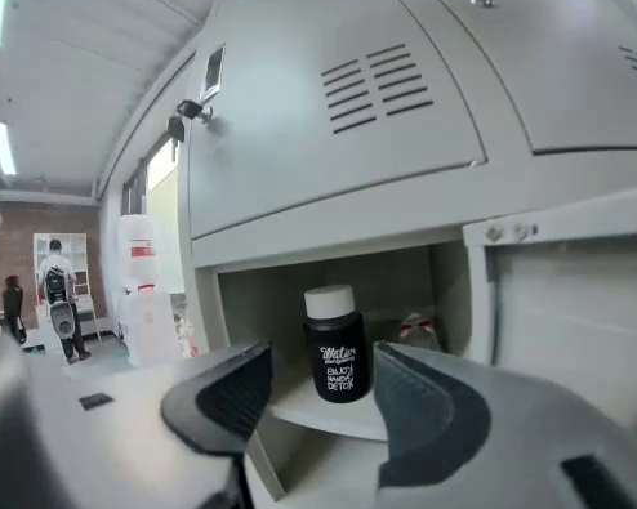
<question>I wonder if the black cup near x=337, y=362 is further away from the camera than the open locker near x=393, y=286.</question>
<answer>No</answer>
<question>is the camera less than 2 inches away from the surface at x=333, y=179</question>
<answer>No</answer>
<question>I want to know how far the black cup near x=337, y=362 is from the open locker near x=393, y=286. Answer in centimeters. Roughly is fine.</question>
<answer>32</answer>
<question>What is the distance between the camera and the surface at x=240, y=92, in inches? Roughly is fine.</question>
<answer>6</answer>
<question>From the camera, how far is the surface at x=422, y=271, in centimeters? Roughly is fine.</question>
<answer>45</answer>
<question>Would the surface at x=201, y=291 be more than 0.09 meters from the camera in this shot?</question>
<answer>Yes</answer>
